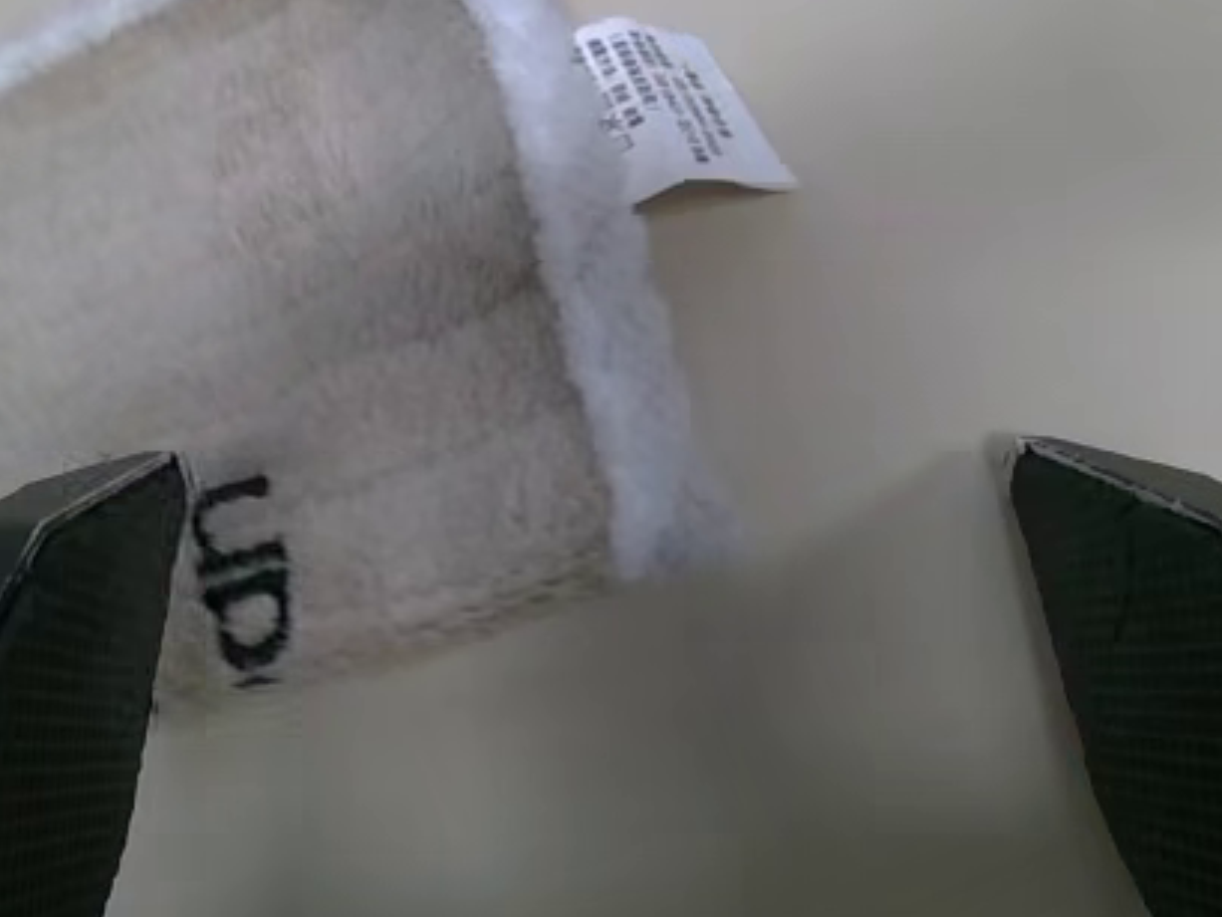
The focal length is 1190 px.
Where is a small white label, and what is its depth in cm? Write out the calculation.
Position in the image: (679, 114)
Opposite edges: (612, 134), (735, 90)
Apparent size = sqrt((735 - 612)**2 + (134 - 90)**2) = 131 px
Real size ~ 1.3 cm
Depth = focal length * real size / apparent size = 1190 * 1.3 / 131 = 11.8 cm
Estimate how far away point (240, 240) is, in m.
0.127
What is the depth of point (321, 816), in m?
0.102
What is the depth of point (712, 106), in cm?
12.0
